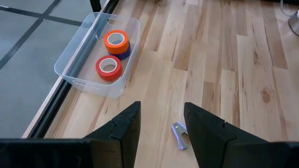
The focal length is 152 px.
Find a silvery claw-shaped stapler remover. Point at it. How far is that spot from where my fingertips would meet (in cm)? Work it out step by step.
Where the fingertips would meet: at (164, 111), depth: about 11.0 cm
Silvery claw-shaped stapler remover: at (180, 136), depth: about 31.1 cm
Ahead = object depth - fingertip depth = 31.1 - 11.0 = 20.1 cm
Right of the fingertips: about 5.1 cm
Down from the fingertips: about 8.5 cm
Distance = sqrt(ahead^2 + right^2 + down^2) = sqrt(20.1^2 + 5.1^2 + 8.5^2) = 22.4 cm
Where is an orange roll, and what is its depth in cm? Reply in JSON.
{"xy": [117, 41], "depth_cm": 39.7}
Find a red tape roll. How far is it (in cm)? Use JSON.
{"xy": [109, 66], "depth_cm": 39.3}
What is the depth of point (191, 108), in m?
0.09
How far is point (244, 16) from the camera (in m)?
0.52
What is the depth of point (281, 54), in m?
0.44
